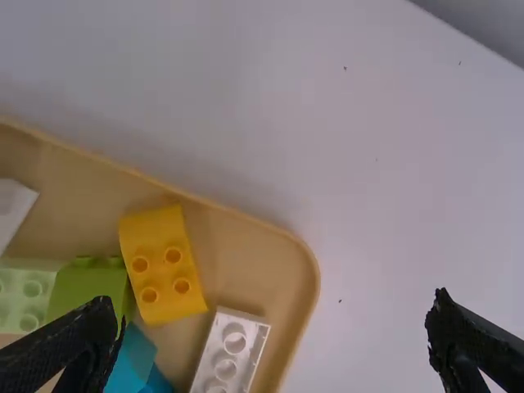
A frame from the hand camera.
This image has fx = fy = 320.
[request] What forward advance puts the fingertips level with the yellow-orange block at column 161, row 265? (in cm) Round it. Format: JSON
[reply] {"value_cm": 6}
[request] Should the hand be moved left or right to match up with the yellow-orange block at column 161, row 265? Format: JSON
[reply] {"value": "left"}
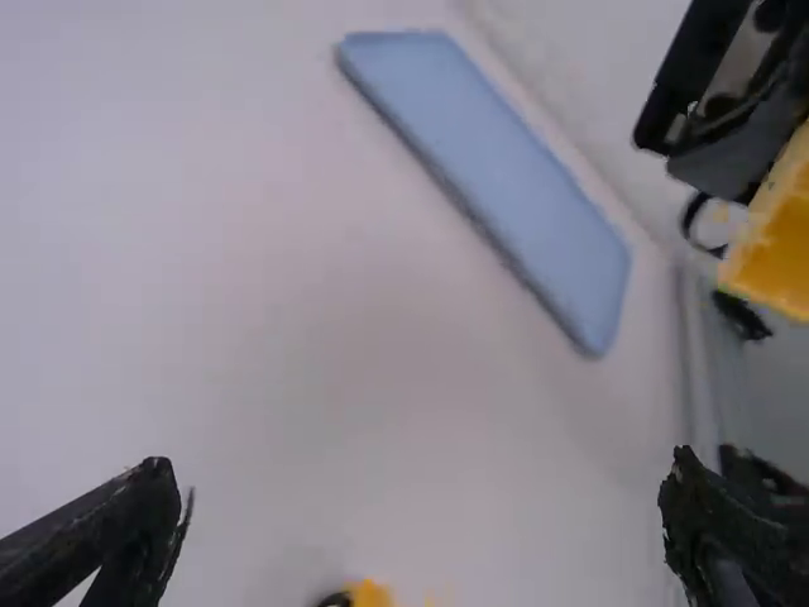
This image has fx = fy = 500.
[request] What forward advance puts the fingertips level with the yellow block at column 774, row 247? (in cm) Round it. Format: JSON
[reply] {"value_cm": 5}
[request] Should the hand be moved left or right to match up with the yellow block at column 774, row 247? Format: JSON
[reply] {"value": "right"}
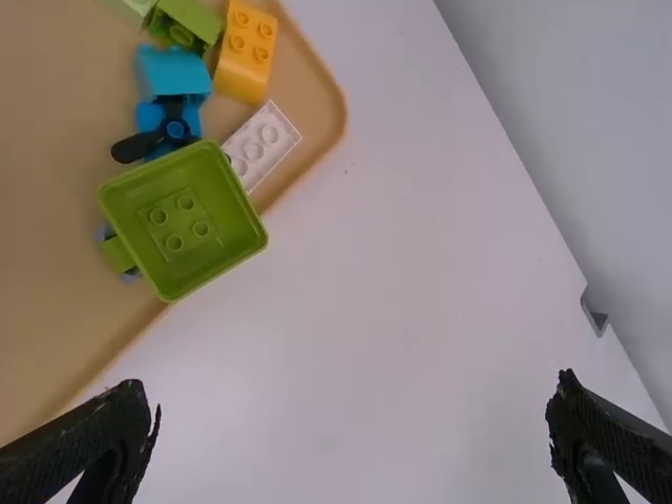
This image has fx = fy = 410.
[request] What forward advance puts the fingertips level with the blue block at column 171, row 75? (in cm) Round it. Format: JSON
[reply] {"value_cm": 17}
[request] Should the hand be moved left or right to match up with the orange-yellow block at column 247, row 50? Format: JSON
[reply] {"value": "left"}
